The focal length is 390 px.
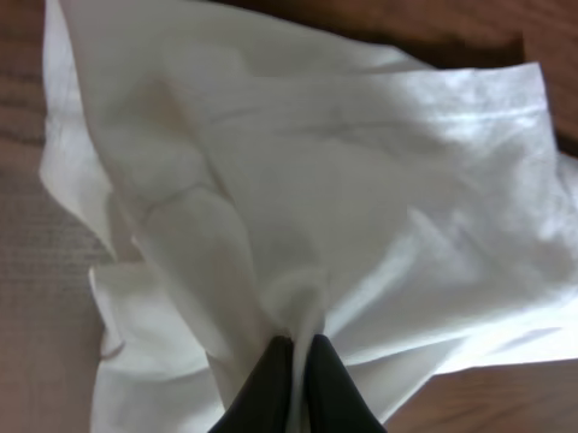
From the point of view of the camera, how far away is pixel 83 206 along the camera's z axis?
0.490 feet

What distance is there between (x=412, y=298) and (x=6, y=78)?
0.176m

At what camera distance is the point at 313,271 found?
156 mm

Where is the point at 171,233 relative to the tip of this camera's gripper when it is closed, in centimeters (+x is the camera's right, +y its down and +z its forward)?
(-4.2, -2.8, 4.4)

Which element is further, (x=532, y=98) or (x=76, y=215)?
(x=532, y=98)

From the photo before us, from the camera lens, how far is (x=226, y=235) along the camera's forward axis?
14.5cm

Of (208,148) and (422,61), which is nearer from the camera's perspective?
(208,148)

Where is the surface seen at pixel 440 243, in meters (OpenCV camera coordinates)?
(0.069, 0.012, 0.177)

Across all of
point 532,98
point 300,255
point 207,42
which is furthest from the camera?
point 532,98

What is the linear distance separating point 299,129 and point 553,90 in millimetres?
138

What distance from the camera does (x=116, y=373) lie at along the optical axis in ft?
0.599

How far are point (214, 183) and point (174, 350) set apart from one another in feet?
0.269

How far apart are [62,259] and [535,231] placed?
22.2 cm

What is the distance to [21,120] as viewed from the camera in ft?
0.449

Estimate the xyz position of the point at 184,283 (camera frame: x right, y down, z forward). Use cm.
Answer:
(-3.6, 2.3, 13.8)

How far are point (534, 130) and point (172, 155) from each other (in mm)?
167

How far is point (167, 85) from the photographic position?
0.137 m

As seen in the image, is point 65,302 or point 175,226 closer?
point 175,226

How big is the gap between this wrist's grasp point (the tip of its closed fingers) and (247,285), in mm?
52

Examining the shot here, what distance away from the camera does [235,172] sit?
14.7 cm

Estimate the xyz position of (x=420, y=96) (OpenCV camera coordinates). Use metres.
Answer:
(0.056, -0.051, 0.164)

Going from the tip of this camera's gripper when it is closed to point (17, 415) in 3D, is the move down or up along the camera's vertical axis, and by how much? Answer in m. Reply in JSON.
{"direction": "down", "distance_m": 0.066}

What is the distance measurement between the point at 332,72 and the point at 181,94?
2.30 inches

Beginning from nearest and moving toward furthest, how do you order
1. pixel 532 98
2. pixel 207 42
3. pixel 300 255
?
1. pixel 207 42
2. pixel 300 255
3. pixel 532 98

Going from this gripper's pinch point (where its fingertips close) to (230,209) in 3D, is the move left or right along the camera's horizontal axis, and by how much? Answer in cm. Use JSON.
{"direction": "left", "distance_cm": 2.2}

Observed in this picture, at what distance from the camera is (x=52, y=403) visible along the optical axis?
19.8 cm

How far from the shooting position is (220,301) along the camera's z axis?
139mm
